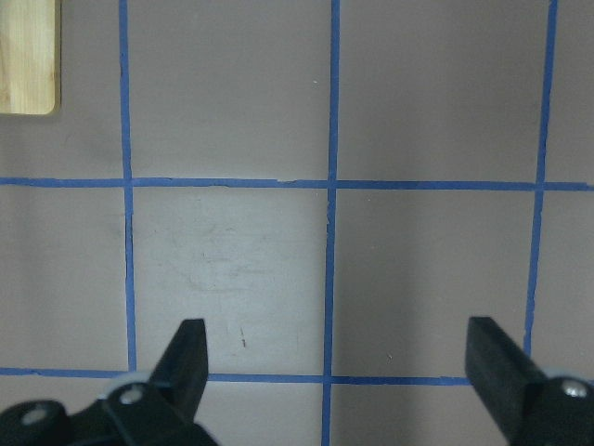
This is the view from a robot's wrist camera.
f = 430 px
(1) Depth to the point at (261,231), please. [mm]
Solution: 508mm
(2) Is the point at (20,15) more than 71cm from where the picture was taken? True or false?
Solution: false
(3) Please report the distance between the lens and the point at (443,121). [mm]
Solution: 505mm
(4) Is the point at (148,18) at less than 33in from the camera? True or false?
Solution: true
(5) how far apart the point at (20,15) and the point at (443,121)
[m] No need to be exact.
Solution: 0.50m
